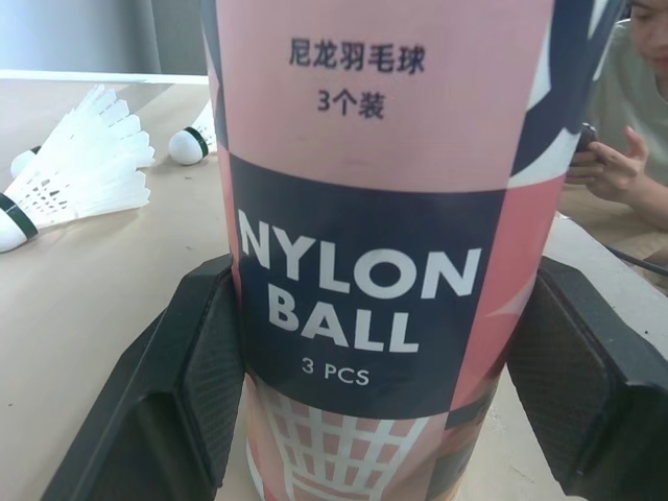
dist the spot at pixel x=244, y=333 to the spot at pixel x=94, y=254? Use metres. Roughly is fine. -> 0.17 m
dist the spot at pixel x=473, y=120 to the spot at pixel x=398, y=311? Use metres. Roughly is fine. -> 0.03 m
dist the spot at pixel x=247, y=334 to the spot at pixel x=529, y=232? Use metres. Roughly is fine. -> 0.05 m
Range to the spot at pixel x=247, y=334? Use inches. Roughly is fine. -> 3 in
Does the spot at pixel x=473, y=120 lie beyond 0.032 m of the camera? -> yes
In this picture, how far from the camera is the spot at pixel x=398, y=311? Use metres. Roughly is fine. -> 0.06 m
